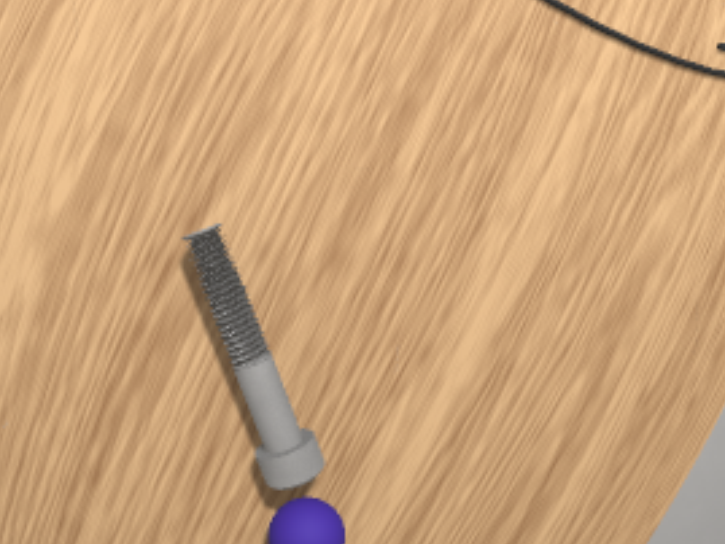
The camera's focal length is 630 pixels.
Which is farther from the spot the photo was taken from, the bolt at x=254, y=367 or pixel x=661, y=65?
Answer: pixel x=661, y=65
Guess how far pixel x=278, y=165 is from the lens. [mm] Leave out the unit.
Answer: 300
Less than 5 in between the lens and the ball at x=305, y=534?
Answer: no
